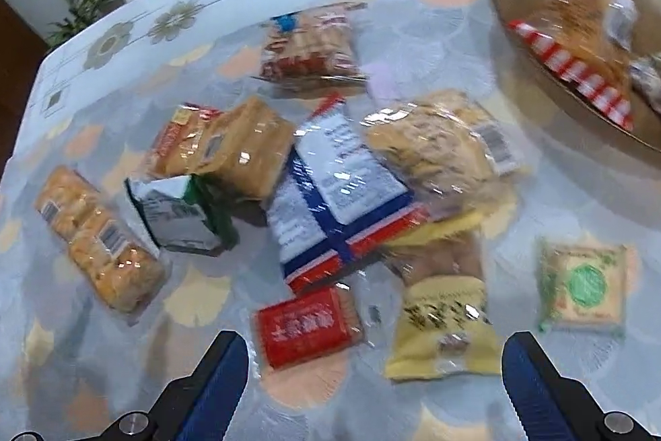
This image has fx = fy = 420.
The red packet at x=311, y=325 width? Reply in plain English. For the red packet at x=311, y=325, the width is 3.7 centimeters.
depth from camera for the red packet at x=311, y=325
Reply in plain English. In this image, the depth of the red packet at x=311, y=325 is roughly 23.5 centimeters.
